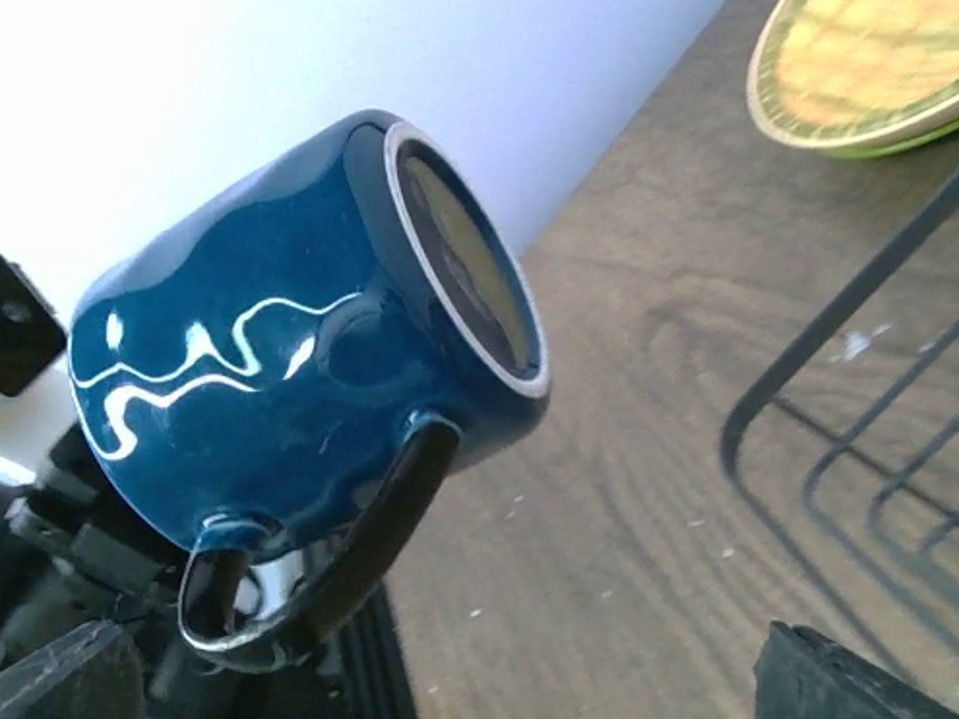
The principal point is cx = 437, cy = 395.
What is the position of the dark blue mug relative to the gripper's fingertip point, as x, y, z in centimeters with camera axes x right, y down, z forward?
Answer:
(-2.3, -4.4, 4.8)
